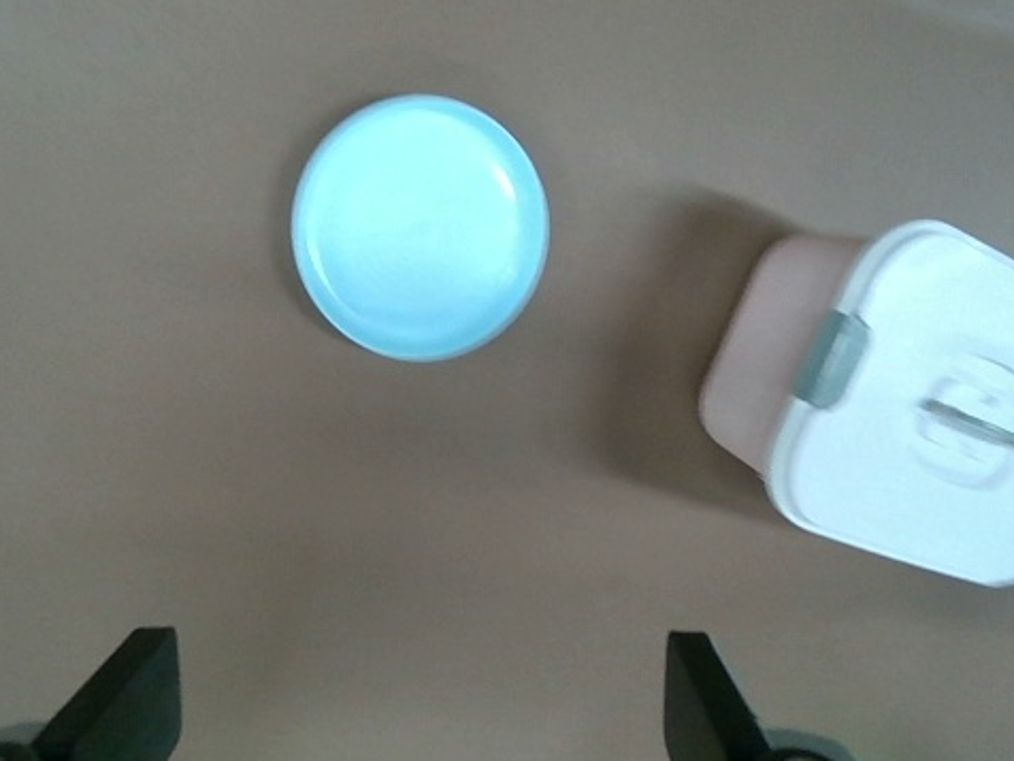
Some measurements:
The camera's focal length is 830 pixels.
What does the blue plate measure across? Answer in a sentence.

The span of the blue plate from edge to edge is 0.189m.

I'd like the distance from the camera to the blue plate. Answer in a sentence.

The blue plate has a depth from the camera of 0.602m.

what is distance between the blue plate at (x=420, y=229) and the box at (x=946, y=403)
Answer in a sentence.

Going straight from the blue plate to the box covers 0.411m.

